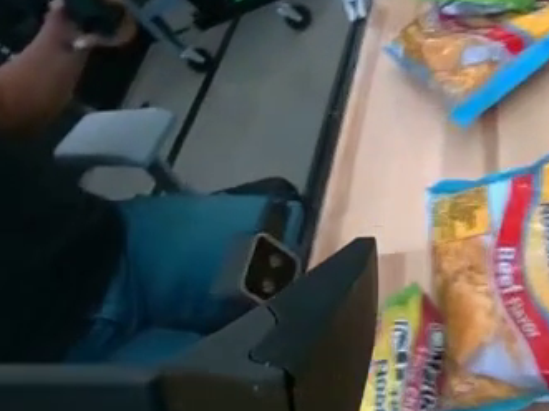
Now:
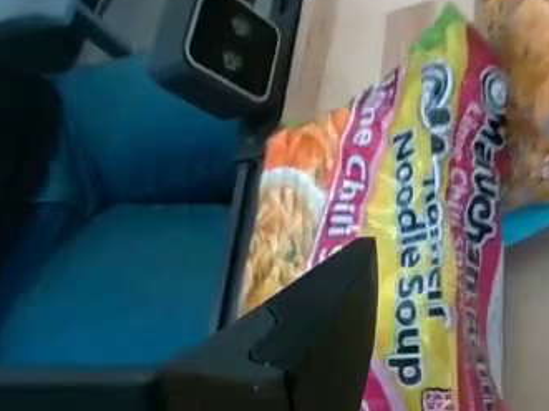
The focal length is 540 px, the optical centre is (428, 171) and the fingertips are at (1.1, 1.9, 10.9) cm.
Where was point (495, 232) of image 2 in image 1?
out of view
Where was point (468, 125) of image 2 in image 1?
[419, 359]
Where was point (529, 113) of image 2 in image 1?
[454, 354]
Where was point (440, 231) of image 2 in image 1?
out of view
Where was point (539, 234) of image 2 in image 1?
out of view
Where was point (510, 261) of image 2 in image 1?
out of view
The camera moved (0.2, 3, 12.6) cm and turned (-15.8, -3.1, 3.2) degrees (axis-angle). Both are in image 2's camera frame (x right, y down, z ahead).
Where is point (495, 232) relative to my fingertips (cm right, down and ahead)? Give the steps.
Same point in image 1: out of view, so can't triangulate
Depth ≈ 14.5 cm
Right of the camera = (x - centre x) × depth / focal length = (495 - 428) × 14.5 / 540 = 1.8 cm
Down from the camera = (y - centre y) × depth / focal length = (232 - 171) × 14.5 / 540 = 1.6 cm
Offset = (right, down, depth) - fingertips = (1.8, 1.6, 14.5) - (1.1, 1.9, 10.9) = (0.7, -0.3, 3.6) cm
Between the fingers? no
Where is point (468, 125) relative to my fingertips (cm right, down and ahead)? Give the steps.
Same point in image 1: (419, 359)
Lens distortion: small
With the camera's turn undone = (419, 359) rotated by (15.8, 3.1, -3.2) degrees = (454, 203)
Disparity in y = 203 - 125 = 78 px
Pixels from centre = 203 - 171 = 32 px
Depth = (focal length × move down - pixels from centre × move ahead) / disparity = (540 × 3 - 32 × 12.6) / 78 = (1620 - 403.2) / 78 = 1216.8 / 78 = 15.6 cm
Right of the camera = (x - centre x) × depth / focal length = (468 - 428) × 15.6 / 540 = 1.2 cm
Down from the camera = (y - centre y) × depth / focal length = (125 - 171) × 15.6 / 540 = -1.3 cm
Offset = (right, down, depth) - fingertips = (1.2, -1.3, 15.6) - (1.1, 1.9, 10.9) = (0.1, -3.2, 4.7) cm
Between the fingers? no
